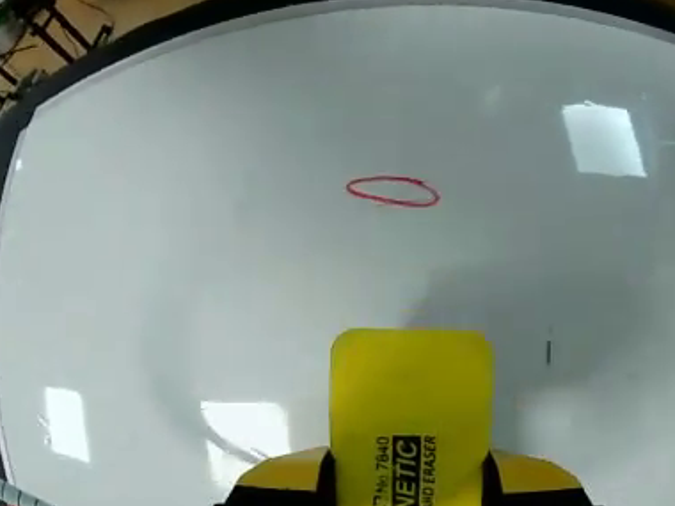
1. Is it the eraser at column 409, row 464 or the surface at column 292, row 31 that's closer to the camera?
the eraser at column 409, row 464
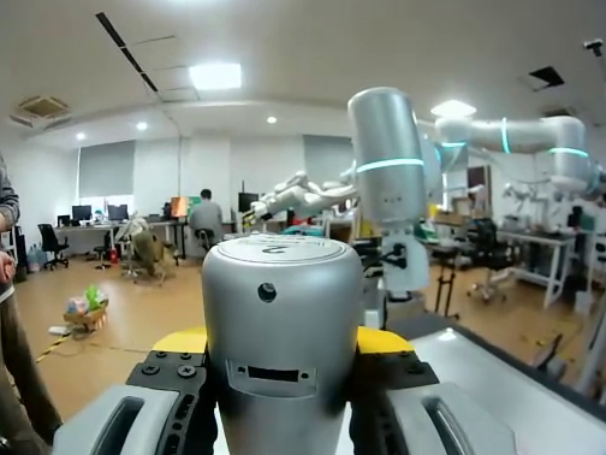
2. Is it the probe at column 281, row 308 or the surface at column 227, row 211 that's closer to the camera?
the probe at column 281, row 308
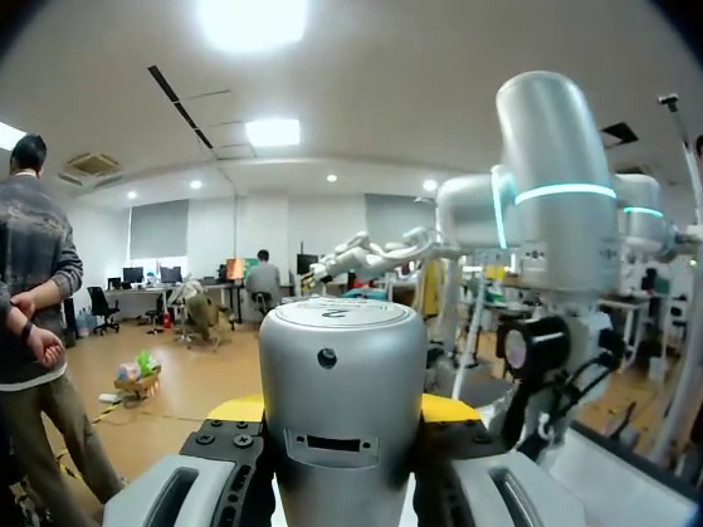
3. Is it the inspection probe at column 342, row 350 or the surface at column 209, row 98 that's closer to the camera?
the inspection probe at column 342, row 350
